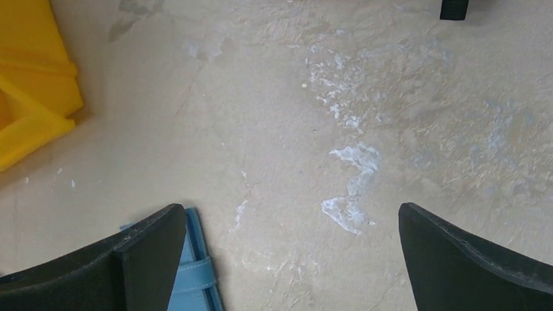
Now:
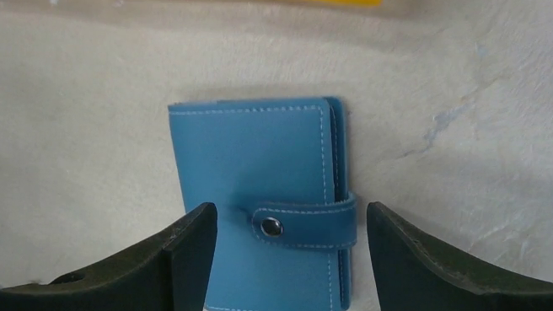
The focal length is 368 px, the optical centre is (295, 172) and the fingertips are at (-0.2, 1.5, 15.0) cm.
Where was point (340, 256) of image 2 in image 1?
[207, 293]
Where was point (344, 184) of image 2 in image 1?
[203, 251]
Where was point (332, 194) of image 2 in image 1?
[194, 256]
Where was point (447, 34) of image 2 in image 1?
[229, 169]
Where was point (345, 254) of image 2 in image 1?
[214, 293]
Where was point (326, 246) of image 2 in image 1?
[197, 287]
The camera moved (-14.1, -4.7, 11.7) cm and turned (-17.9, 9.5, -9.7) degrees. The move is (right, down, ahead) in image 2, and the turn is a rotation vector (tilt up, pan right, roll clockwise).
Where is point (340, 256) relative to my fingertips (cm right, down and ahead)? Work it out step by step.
In image 1: (207, 293)
Lens distortion: small
Without the rotation = (207, 293) rotated by (17.9, -9.5, 9.7) degrees = (135, 156)
Shift in x = 135 − 340 = -205 px
Pixels from centre = 135 − 295 = -160 px
Depth = (focal length × move right − pixels from centre × move ahead) / shift = (368 × (-14.1) − (-160) × 11.7) / (-205) = (-5188.8 − (-1872)) / (-205) = -3316.8 / (-205) = 16.2 cm
Right of the camera = (x − centre x) × depth / focal length = (340 − 295) × 16.2 / 368 = 2.0 cm
Down from the camera = (y − centre y) × depth / focal length = (256 − 172) × 16.2 / 368 = 3.7 cm
From the fingertips = (right, down, depth) − fingertips = (2.0, 3.7, 16.2) − (-0.2, 1.5, 15.0) = (2.2, 2.2, 1.2) cm
Would the fingertips close on that exact spot? no
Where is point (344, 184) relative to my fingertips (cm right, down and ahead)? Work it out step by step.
In image 1: (203, 251)
Lens distortion: small
Without the rotation = (203, 251) rotated by (17.9, -9.5, 9.7) degrees = (133, 113)
Shift in x = 133 − 344 = -211 px
Pixels from centre = 133 − 295 = -162 px
Depth = (focal length × move right − pixels from centre × move ahead) / shift = (368 × (-14.1) − (-162) × 11.7) / (-211) = (-5188.8 − (-1895.4)) / (-211) = -3293.4 / (-211) = 15.6 cm
Right of the camera = (x − centre x) × depth / focal length = (344 − 295) × 15.6 / 368 = 2.1 cm
Down from the camera = (y − centre y) × depth / focal length = (184 − 172) × 15.6 / 368 = 0.5 cm
From the fingertips = (right, down, depth) − fingertips = (2.1, 0.5, 15.6) − (-0.2, 1.5, 15.0) = (2.3, -1.0, 0.6) cm
Would the fingertips close on that exact spot? maybe
